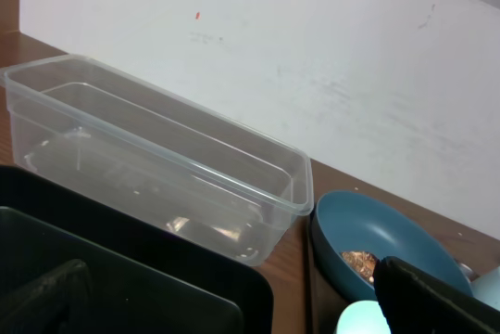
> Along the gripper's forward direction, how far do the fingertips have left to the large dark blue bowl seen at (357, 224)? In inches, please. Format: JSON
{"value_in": 11.3}
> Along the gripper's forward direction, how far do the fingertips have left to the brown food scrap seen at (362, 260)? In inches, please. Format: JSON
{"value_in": 7.9}
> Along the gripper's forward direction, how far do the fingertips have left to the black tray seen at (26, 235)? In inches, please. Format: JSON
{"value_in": 5.3}
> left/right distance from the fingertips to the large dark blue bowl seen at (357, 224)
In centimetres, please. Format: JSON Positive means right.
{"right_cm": 18.2}
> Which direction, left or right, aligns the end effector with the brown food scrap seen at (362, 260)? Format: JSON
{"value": "right"}
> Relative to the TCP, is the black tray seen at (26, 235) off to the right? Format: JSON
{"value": false}
